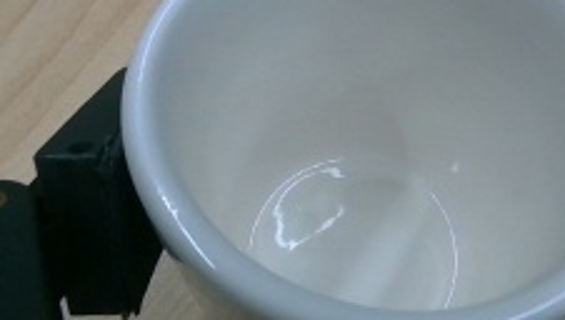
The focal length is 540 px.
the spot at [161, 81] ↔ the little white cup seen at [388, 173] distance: 5.9 centimetres
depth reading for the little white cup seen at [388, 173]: 11.1 centimetres
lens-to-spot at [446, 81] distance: 9.0 centimetres
